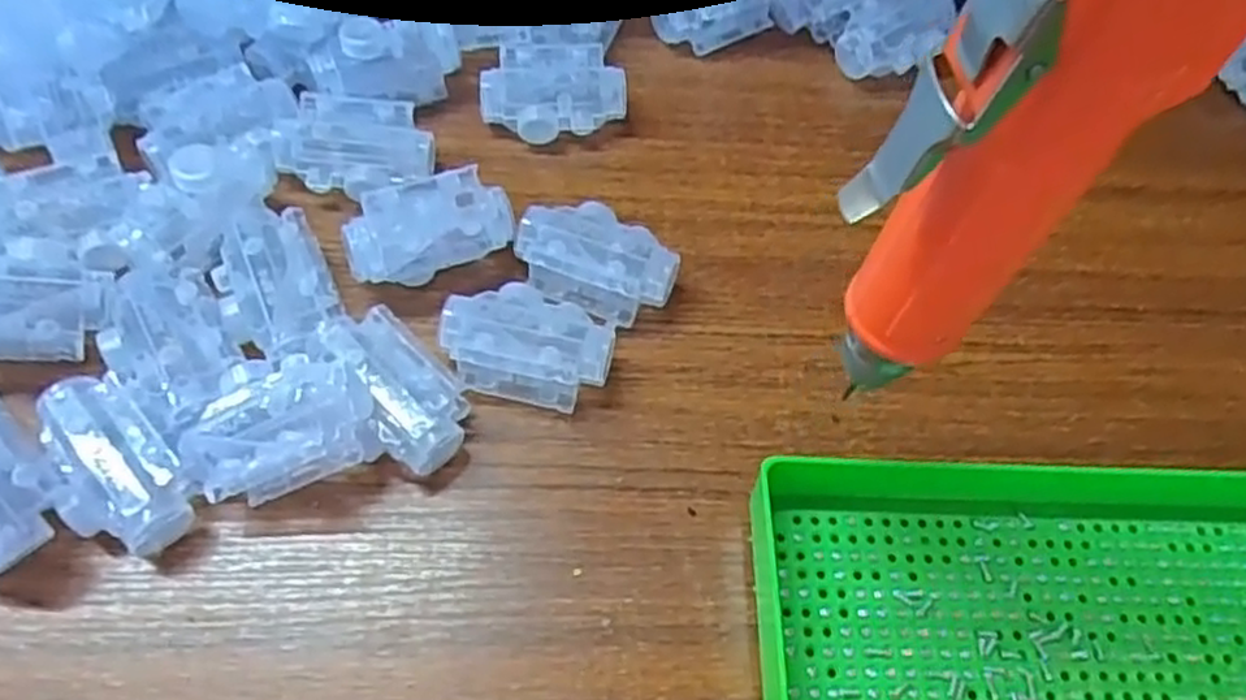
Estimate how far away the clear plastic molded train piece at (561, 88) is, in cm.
44.9
